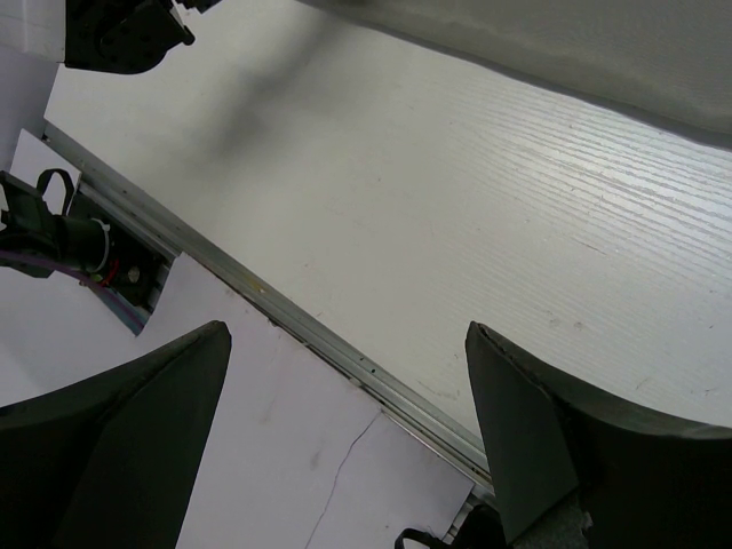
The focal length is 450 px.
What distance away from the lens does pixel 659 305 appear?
0.272 m

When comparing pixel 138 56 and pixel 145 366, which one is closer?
pixel 145 366

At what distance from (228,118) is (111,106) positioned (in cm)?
22.1

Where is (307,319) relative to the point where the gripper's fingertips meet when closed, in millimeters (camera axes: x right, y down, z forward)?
(-47, 18, 258)

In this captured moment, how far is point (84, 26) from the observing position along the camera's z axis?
290 millimetres

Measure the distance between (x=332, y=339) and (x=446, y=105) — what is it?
8.40 inches

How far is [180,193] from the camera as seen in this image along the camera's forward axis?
0.501 meters

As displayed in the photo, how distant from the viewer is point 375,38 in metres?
0.380

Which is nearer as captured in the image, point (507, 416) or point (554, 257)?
point (507, 416)

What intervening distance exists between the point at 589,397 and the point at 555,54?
0.952 feet

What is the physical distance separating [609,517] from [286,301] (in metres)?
0.372

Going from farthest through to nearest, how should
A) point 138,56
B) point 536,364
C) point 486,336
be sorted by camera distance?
point 138,56, point 486,336, point 536,364

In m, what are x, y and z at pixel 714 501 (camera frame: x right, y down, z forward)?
(0.038, 0.024, 0.049)

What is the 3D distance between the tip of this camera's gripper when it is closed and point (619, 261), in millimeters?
217

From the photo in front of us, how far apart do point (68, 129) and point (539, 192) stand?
0.647m

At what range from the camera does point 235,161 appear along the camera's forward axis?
1.506ft

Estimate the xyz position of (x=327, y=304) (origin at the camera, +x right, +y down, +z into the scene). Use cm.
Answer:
(-3.4, 2.1, 39.6)

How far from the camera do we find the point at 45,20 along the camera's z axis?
0.906ft

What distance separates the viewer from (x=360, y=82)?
38.6cm

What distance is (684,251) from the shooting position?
0.267 m

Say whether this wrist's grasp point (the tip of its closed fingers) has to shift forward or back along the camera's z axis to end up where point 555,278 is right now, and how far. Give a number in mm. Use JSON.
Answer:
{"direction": "forward", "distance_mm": 153}

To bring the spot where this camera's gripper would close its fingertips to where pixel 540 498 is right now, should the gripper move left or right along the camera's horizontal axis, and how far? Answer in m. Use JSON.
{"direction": "right", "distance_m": 0.041}

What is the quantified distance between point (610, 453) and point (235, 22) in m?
0.530

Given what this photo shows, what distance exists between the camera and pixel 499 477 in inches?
4.47

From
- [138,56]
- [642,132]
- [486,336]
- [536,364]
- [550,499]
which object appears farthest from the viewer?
[138,56]

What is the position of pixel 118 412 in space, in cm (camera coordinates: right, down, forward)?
(-4.6, 2.4, 8.3)

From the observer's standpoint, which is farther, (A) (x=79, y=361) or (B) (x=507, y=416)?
(A) (x=79, y=361)
